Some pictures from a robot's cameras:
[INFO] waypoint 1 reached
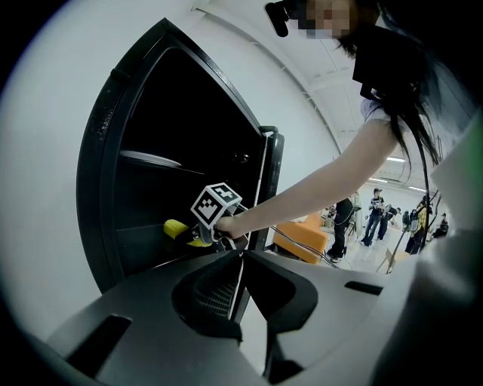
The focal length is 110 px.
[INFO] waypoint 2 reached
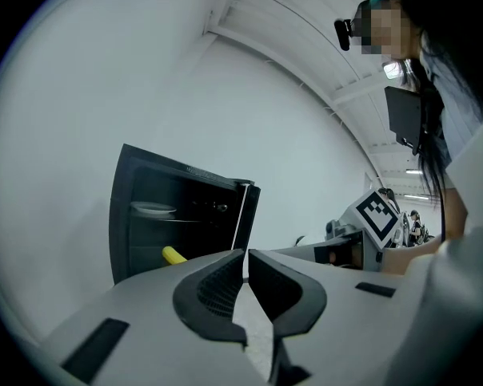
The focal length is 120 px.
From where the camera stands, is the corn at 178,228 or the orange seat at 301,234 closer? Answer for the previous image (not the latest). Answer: the corn
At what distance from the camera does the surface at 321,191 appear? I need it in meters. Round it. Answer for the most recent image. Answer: 1.5 metres
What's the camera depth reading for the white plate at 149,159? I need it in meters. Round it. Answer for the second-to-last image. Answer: 0.2 metres
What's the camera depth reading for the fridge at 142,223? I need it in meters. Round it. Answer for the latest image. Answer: 0.5 metres
